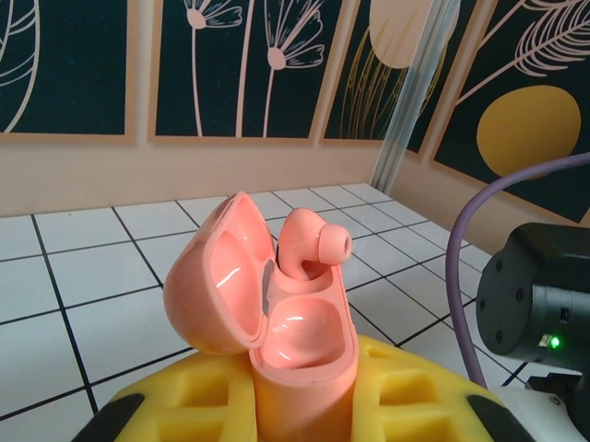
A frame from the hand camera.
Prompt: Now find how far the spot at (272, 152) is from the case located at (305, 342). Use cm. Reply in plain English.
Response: roughly 63.6cm

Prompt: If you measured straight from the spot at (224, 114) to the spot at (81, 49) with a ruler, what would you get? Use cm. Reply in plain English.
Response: The distance is about 21.6cm.

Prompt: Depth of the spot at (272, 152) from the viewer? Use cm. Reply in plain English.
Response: It's 69.2cm away.

